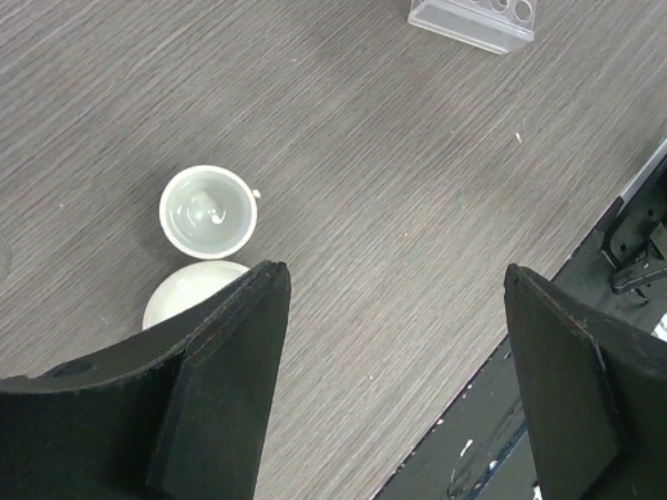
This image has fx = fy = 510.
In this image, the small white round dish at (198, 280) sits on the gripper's left.
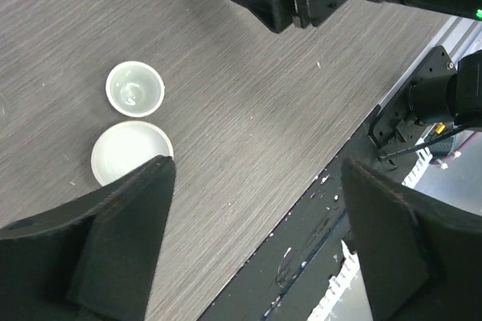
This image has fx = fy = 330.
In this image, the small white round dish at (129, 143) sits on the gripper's left.
